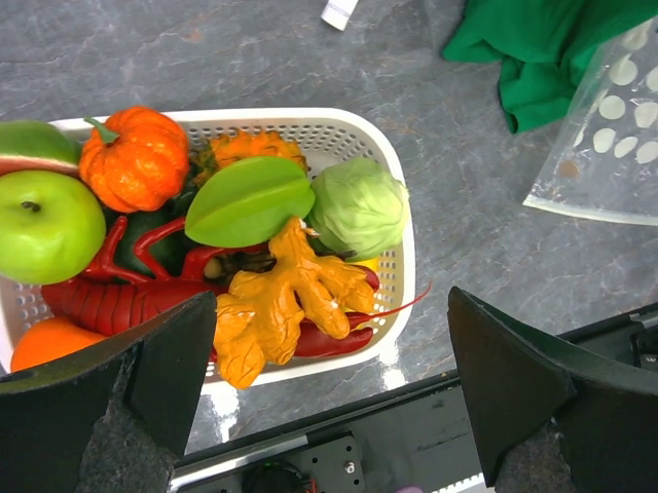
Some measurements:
Find the distance between point (152, 394) and the camera. -> 0.097 m
Depth to the orange pumpkin at (134, 159), please. -> 0.282 m
How far is the white perforated basket at (339, 134) from me, looking through this camera? -> 0.400 m
What's the distance between the red lobster at (113, 303) and the white perforated basket at (339, 134)? -> 0.252 m
Find the real distance, not the image one, between the green cabbage at (358, 209) and the green apple at (41, 226). -> 0.218 m
What's the camera's distance to point (22, 98)? -> 0.395 m
The green apple at (41, 226) is it farther from camera than point (624, 374)? True or false? -> True
Distance of the red lobster at (113, 303) from the lens? -> 0.309 m
